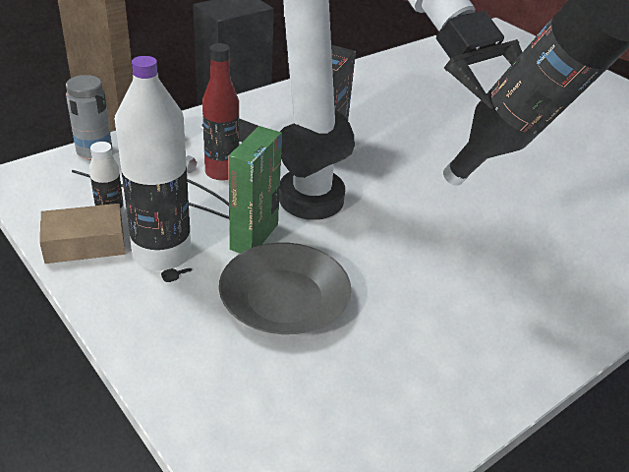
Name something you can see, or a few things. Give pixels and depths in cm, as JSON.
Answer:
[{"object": "plate", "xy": [285, 288], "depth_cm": 102.4}]

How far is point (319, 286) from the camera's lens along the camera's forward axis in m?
1.031

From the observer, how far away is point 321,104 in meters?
1.059

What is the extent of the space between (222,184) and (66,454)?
0.917 metres

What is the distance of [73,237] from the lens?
102.0cm

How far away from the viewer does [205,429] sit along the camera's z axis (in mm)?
838

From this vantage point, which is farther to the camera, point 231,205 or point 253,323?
point 231,205

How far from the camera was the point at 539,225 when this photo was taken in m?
1.186

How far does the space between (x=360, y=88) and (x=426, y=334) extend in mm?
702

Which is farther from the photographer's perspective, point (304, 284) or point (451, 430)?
point (304, 284)

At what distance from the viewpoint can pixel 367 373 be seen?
91.9 cm

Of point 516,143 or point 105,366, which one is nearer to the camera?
point 516,143

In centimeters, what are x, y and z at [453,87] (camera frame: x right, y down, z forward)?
(30.4, -32.6, 155.0)

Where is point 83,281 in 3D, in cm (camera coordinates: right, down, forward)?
(-33.1, 6.5, 101.3)

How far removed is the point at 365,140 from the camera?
135.7 cm

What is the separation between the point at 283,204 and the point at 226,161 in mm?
129

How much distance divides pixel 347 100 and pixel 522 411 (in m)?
0.642

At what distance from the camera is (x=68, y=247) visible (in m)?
1.027
